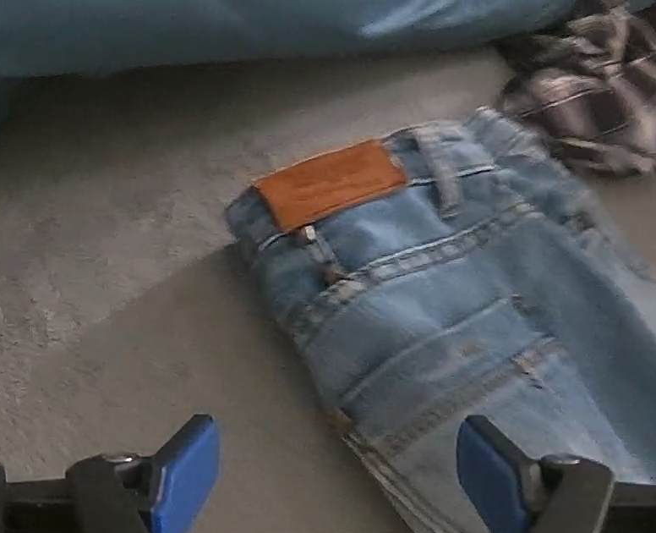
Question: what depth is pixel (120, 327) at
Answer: 0.261 metres

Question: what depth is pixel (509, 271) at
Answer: 0.288 metres

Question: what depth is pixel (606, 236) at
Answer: 0.320 metres

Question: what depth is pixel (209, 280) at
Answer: 0.285 metres

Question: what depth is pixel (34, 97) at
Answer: 0.339 metres

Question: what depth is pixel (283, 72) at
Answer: 0.394 metres

